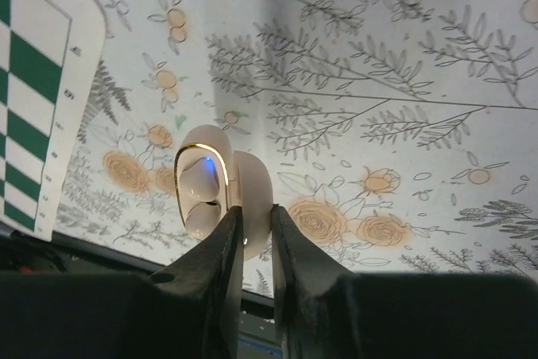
Which one is less deep in the scene, the chessboard at x=11, y=29 or the small pale earbud at x=198, y=181?
A: the chessboard
B: the small pale earbud
=> B
If you measured straight from the chessboard at x=11, y=29 to the small pale earbud at x=198, y=181 with a ruler, what would you get?
A: 173 mm
B: 79 mm
=> A
Not the length, the width: how wide is the small pale earbud at x=198, y=181?
A: 33 mm
B: 17 mm
C: 64 mm
D: 127 mm
=> B
